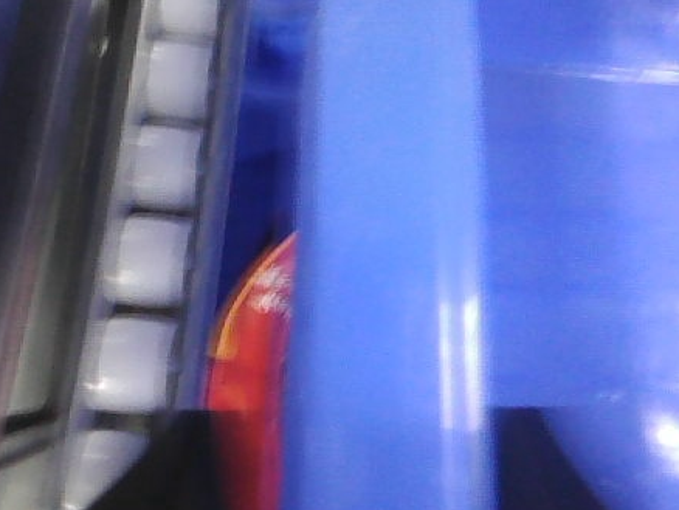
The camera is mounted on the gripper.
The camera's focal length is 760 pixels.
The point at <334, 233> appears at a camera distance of 83 mm.
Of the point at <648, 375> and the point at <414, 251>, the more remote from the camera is the point at <648, 375>.
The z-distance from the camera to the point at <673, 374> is 262 mm.
